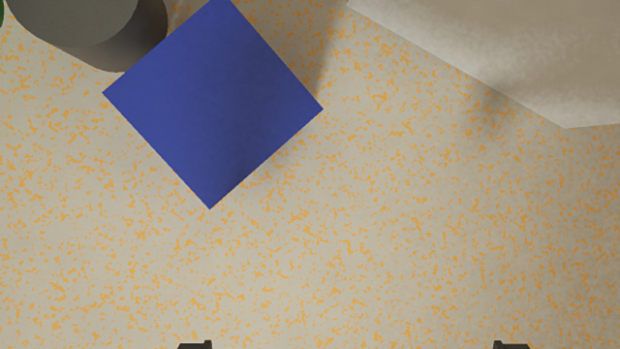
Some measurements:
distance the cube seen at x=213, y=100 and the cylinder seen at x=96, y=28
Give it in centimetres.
About 4.3 centimetres.

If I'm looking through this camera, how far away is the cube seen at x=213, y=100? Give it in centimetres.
About 13.5 centimetres.

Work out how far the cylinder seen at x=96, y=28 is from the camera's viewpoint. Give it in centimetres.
About 13.7 centimetres.

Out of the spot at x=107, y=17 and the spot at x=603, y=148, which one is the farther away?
The spot at x=603, y=148.

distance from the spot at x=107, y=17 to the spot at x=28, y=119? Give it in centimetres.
About 6.6 centimetres.

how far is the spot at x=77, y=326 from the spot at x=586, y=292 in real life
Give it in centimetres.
About 22.2 centimetres.

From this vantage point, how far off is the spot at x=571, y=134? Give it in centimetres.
About 19.9 centimetres.

